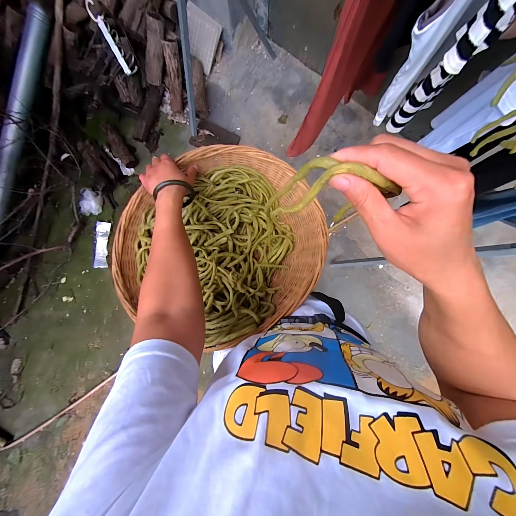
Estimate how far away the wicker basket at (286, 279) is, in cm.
48.7
